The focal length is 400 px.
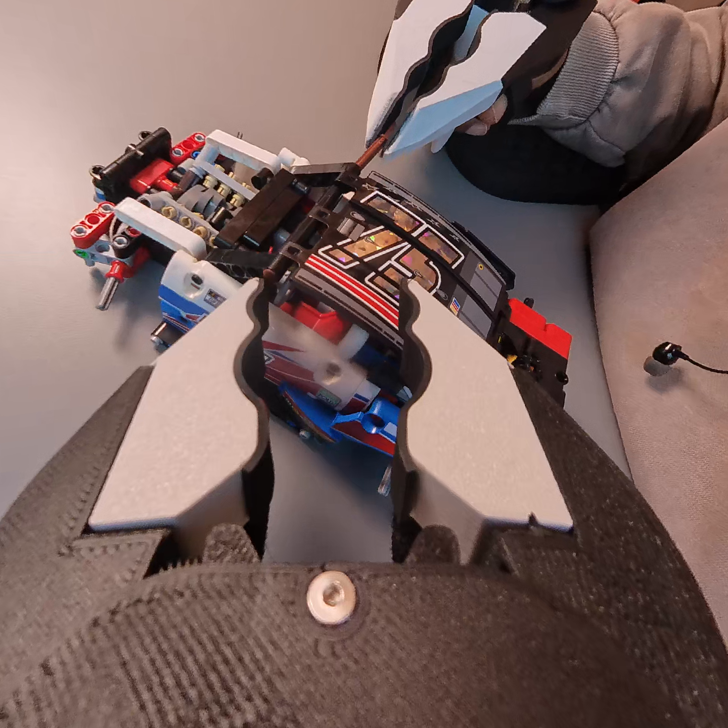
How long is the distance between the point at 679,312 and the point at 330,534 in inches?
9.29

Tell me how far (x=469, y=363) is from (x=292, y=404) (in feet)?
0.314

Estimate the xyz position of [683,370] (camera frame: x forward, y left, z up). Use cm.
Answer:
(24.6, -17.9, -0.1)

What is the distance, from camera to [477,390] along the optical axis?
0.295 feet

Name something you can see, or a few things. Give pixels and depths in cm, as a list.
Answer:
- black stickered roof panel (400,251): 16.2 cm

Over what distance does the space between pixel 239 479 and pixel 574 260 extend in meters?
0.328

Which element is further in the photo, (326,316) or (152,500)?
(326,316)

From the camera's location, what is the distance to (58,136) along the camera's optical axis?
19.2cm

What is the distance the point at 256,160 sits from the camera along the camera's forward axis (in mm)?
181

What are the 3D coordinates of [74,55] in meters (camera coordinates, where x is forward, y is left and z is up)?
(0.211, 0.174, 0.185)

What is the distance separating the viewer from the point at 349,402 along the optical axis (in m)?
0.162

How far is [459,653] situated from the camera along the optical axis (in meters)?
0.050

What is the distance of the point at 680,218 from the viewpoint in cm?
26.5

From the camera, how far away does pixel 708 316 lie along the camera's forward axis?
240 mm

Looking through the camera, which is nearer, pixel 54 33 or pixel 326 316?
pixel 326 316

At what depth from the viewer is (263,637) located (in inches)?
1.95

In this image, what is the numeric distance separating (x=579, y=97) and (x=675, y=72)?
0.074 metres
